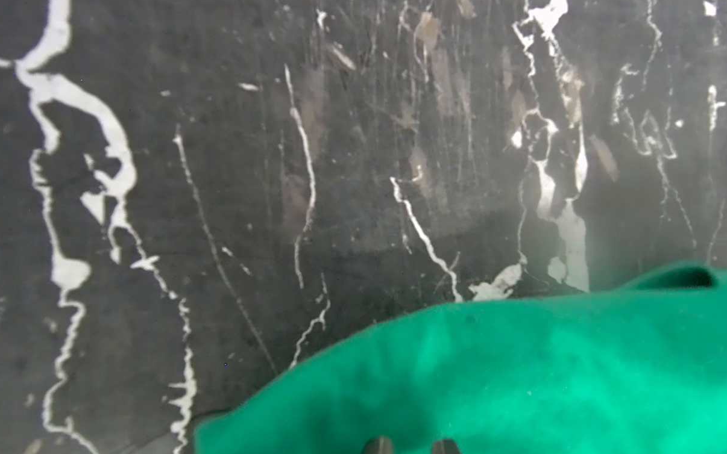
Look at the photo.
Query: So how far away from us is the spot at (x=22, y=375) in this picture? Reply in plain English.
Result: The image puts the spot at (x=22, y=375) at a depth of 4 inches.
Query: Looking at this photo, what's the depth of the spot at (x=31, y=392)? Reply in plain English.
Result: The spot at (x=31, y=392) has a depth from the camera of 4 inches.
Query: From the viewpoint of this shot, is the spot at (x=378, y=71) under 7 inches away?
Result: Yes
Query: depth from camera for the spot at (x=215, y=303)
Reply in plain English.
Result: The camera is separated from the spot at (x=215, y=303) by 4 inches.
Query: Under 1.9 inches from the camera, the spot at (x=483, y=119)?
Result: No
Query: Let me know the depth of the spot at (x=258, y=275). Reply in plain English.
Result: The distance between the lens and the spot at (x=258, y=275) is 4 inches.
Query: Find out if the spot at (x=324, y=227) is farther than 2.2 inches from the camera
Result: Yes
